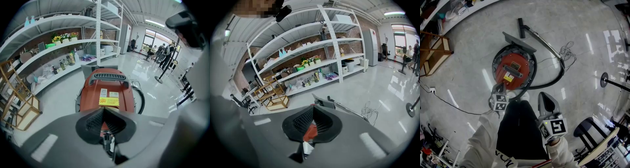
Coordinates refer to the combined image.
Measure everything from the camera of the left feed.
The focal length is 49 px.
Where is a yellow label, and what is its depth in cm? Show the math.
Location: (108, 101)
Endpoints: (99, 101), (119, 101)
Apparent size = 119 - 99 = 20 px
Physical size ≈ 6.0 cm
Distance = focal length * physical size / apparent size = 49 * 6.0 / 20 = 14.7 cm
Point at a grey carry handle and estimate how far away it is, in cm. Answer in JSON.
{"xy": [107, 76], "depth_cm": 15.6}
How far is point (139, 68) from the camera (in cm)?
125.6
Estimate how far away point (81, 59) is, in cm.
98.1
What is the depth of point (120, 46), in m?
1.95
